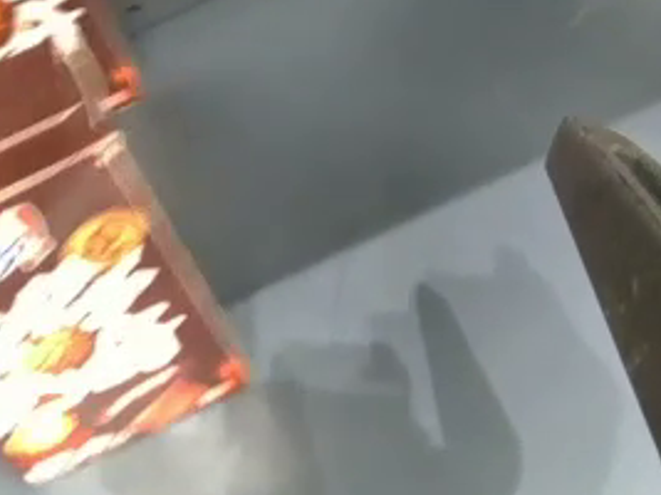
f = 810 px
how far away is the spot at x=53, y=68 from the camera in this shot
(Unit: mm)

~179 mm

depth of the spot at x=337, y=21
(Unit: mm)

~388 mm

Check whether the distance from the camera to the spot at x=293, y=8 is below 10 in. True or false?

false

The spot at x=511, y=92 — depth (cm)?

~35.3 cm

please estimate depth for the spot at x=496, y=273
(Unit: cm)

~31.5 cm

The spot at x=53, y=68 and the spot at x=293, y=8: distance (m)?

~0.233 m

